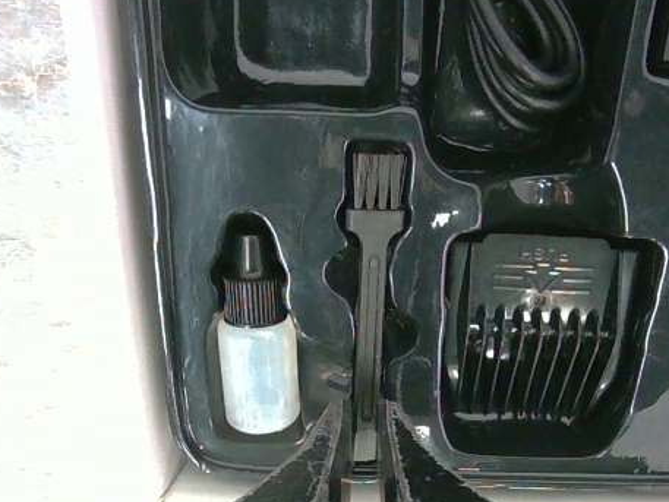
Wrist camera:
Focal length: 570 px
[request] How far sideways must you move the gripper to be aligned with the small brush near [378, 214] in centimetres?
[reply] right 0.3 centimeters
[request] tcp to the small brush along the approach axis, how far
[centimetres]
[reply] approx. 2.7 centimeters
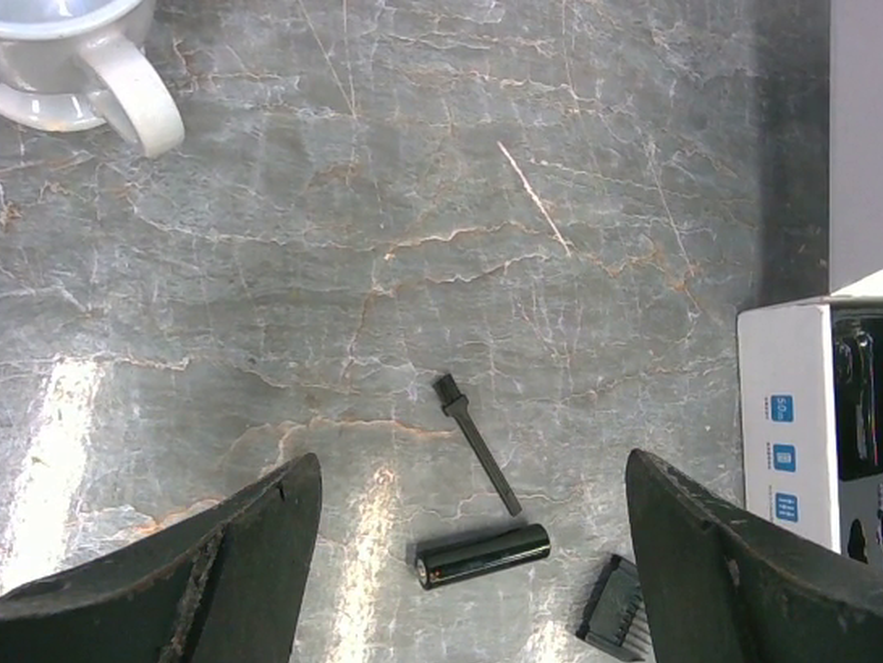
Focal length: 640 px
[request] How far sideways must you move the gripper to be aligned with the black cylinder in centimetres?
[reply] left 0.8 centimeters
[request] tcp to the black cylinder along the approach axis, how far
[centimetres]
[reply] approx. 4.7 centimeters
